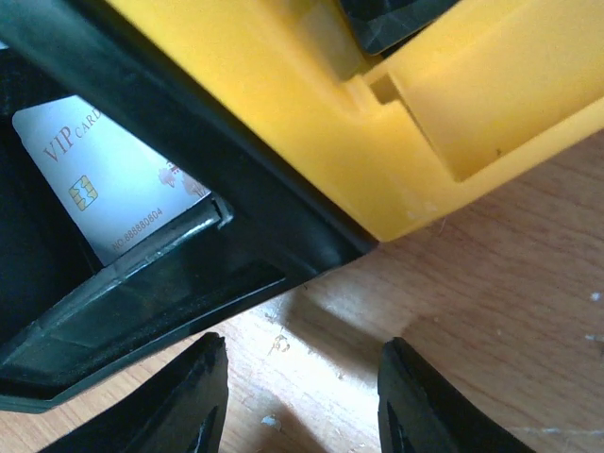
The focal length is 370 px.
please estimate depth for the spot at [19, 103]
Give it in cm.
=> 8.2 centimetres
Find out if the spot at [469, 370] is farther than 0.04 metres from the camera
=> yes
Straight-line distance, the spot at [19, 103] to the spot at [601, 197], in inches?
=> 5.0 inches
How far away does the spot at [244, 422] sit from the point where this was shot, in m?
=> 0.120 metres
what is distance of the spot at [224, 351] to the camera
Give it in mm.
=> 92 millimetres
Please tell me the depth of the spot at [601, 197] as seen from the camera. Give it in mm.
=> 74 millimetres
